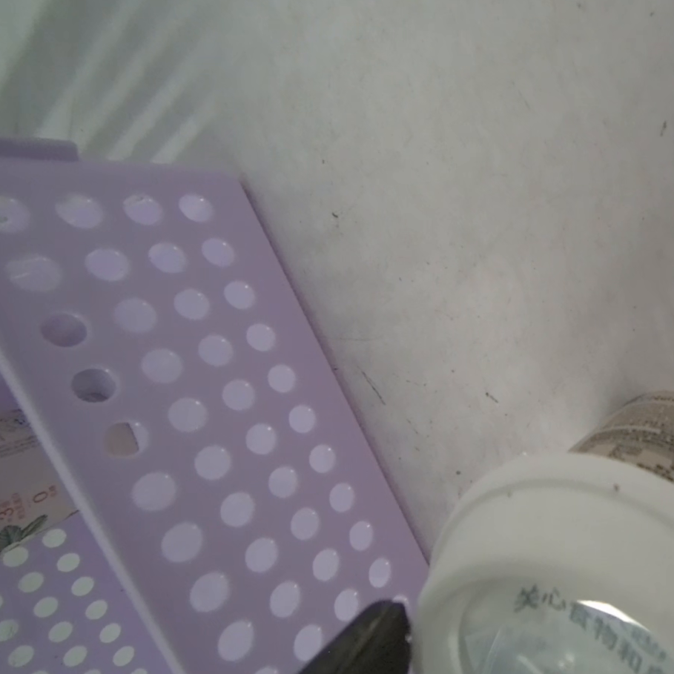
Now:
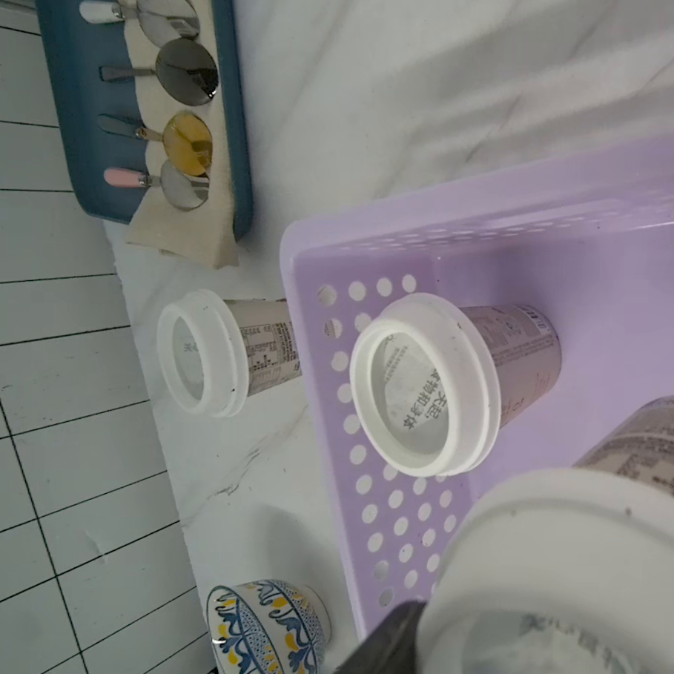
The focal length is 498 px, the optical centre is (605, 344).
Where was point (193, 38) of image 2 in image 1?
out of view
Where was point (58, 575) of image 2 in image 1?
out of view
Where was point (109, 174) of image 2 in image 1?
out of view
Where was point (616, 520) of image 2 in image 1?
moved
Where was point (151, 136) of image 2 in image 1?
out of view
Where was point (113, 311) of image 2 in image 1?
out of view
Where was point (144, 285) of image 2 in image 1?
out of view
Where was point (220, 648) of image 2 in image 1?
out of view
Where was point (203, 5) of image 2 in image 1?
out of view
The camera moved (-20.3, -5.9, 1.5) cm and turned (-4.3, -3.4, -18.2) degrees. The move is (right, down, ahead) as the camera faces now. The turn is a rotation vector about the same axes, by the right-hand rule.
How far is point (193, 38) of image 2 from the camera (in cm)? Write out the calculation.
Same point in image 1: out of view, so can't triangulate
Depth ≈ 34.2 cm
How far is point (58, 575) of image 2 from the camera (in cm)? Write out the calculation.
Same point in image 1: out of view, so can't triangulate
Depth ≈ 51.0 cm
